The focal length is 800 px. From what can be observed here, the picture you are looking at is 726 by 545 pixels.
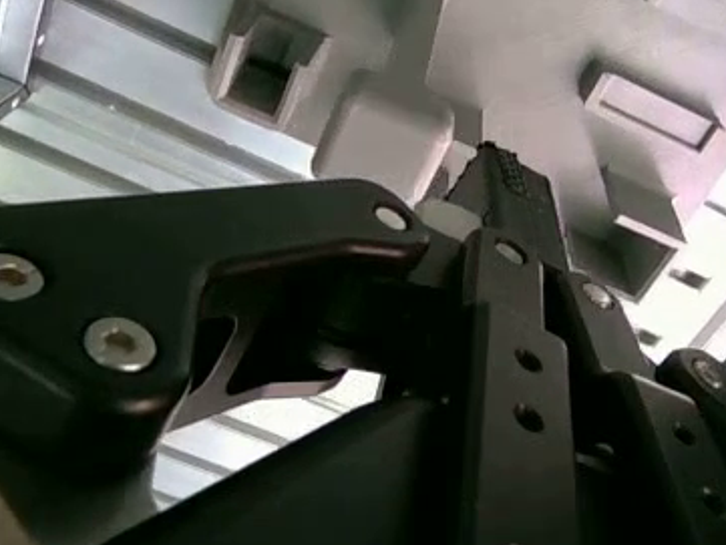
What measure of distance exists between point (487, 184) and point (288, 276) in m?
0.060

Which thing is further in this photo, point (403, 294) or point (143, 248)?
point (403, 294)

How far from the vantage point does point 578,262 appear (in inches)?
13.15

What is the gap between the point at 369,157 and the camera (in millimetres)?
195

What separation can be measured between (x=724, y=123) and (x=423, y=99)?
183 mm

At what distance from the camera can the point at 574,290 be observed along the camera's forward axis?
12.4cm

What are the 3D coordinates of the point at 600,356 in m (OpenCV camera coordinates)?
(0.033, 0.012, 0.109)

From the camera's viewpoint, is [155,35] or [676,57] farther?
[155,35]

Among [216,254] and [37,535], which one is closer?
[37,535]

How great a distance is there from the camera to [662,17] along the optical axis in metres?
0.296

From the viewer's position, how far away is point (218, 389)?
104mm

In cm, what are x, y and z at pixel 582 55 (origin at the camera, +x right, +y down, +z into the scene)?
(8.8, -8.7, 30.8)

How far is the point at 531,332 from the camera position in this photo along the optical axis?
0.101 metres

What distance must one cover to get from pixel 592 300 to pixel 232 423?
359mm

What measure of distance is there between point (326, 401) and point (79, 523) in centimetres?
37.4

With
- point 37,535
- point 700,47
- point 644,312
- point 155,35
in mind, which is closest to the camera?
point 37,535

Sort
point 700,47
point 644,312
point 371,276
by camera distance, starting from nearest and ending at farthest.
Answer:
point 371,276
point 700,47
point 644,312

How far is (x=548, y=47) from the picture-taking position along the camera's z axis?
1.014 ft

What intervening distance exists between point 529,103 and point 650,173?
62mm

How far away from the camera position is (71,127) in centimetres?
36.7

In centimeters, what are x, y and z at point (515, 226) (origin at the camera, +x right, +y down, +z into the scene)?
(2.7, -0.8, 13.8)

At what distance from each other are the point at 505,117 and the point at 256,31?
0.106m

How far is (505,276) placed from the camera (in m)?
0.114
